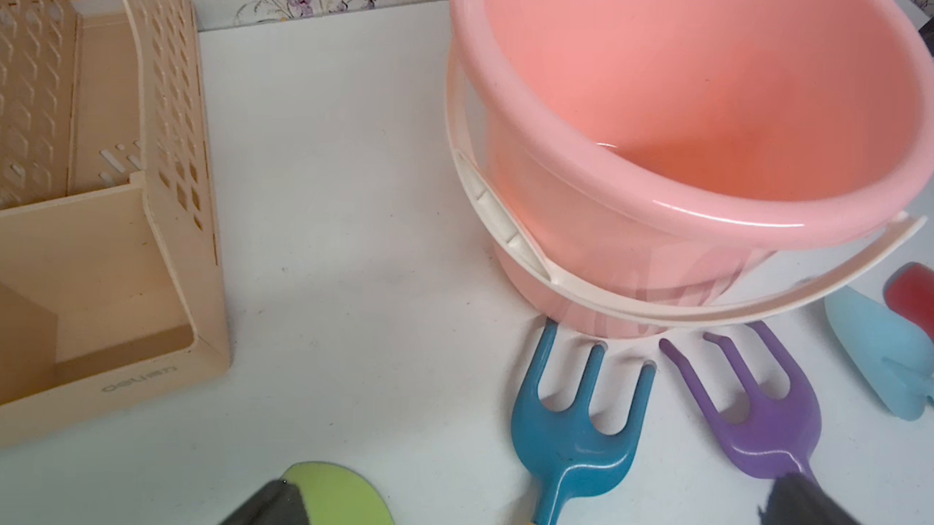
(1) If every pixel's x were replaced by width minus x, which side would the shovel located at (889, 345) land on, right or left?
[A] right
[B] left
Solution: [B]
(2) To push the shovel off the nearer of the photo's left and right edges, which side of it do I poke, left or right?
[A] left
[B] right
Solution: [A]
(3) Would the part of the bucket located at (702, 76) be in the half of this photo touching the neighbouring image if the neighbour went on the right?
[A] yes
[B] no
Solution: [A]
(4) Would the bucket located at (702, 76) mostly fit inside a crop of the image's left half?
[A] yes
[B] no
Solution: [B]
